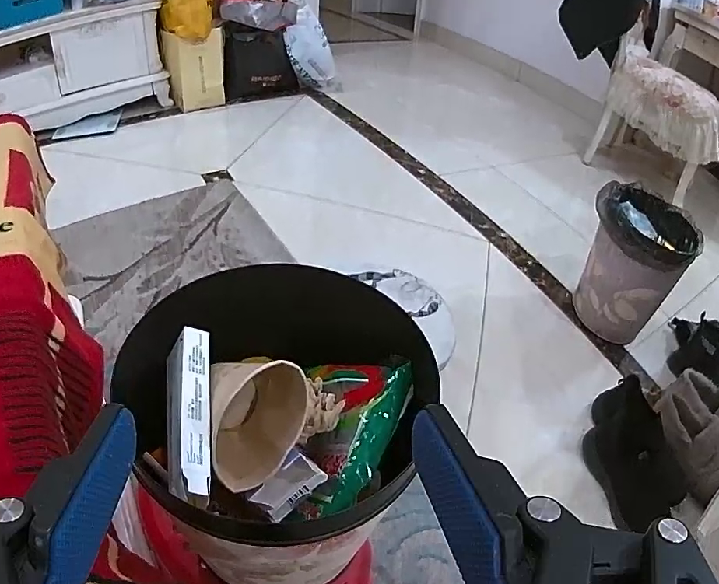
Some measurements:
farther item, the surface at (431, 277) vs the surface at (35, 375): surface at (431, 277)
the surface at (401, 12) → the surface at (35, 375) length (cm): 408.2
spatial distance the surface at (258, 358) to the surface at (431, 277) (cm): 78.0
extra depth of the surface at (401, 12) over the surface at (461, 130) (cm): 170.3
the surface at (194, 528) distance to camera (cm): 22.2
